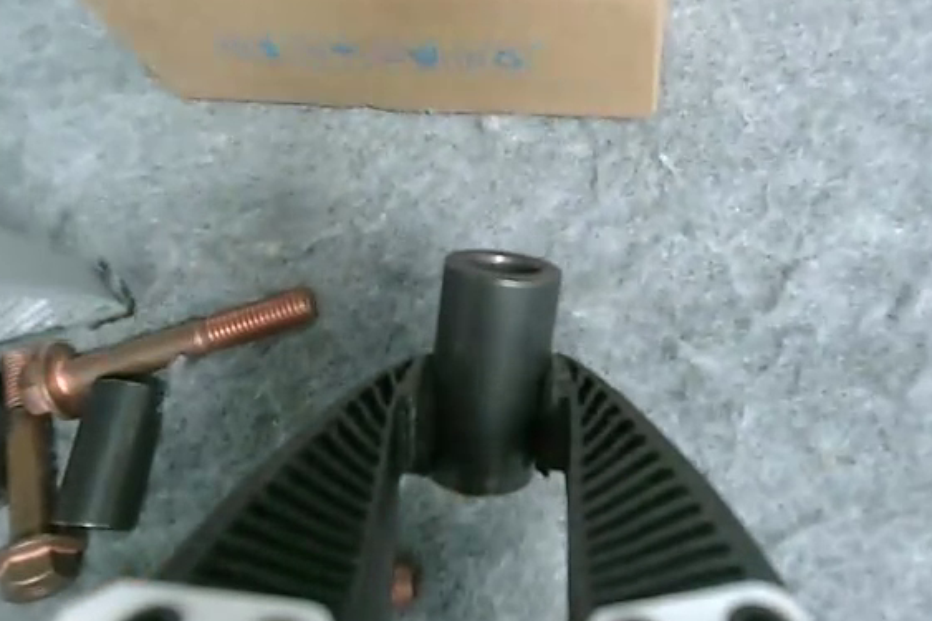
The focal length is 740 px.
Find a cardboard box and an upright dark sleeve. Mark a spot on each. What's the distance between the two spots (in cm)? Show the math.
Cardboard box: pixel (391, 38), depth ≈ 19.3 cm
Upright dark sleeve: pixel (494, 350), depth ≈ 11.8 cm
Gap in the image plane ≈ 7.5 cm
Depth gap = 19.3 - 11.8 = 7.5 cm
Distance = √(gap in the image plane² + depth gap²) = √(7.5² + 7.5²) = 10.6 cm
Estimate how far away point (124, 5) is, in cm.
19.7
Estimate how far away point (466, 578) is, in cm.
16.4
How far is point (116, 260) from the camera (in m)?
0.21
